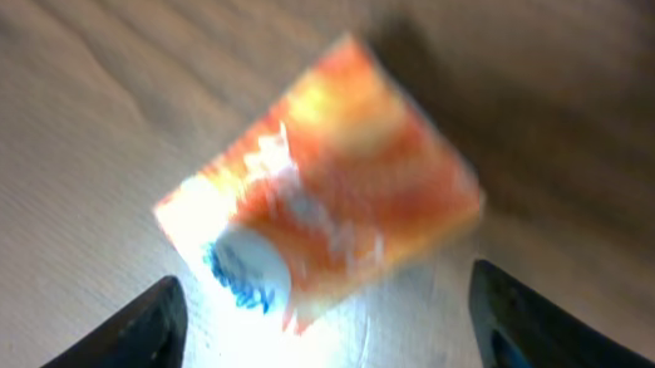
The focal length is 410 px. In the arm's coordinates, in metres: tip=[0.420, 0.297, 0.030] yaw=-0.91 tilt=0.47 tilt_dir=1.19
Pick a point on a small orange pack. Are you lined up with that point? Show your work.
Small orange pack: pixel (319, 199)
Spot straight below the gripper: (320, 294)
Error right in the image ≈ 0.000 m
Error up in the image ≈ 0.024 m
Image right, in the arm's axes = (cos(yaw), sin(yaw)) = (cos(-0.91), sin(-0.91)) = (0.614, -0.790)
Image up, in the arm's axes = (-sin(yaw), cos(yaw)) = (0.790, 0.614)
Move = error right · image right + error up · image up = 0.000 · (0.614, -0.790) + 0.024 · (0.790, 0.614) = (0.019, 0.015) m
New position = tip + move = (0.420, 0.297) + (0.019, 0.015) = (0.439, 0.312) m
Length of the move = √(0.019² + 0.015²) = 0.024 m
Lined up (within 0.02 m)? 0.024 ≥ 0.02, so no
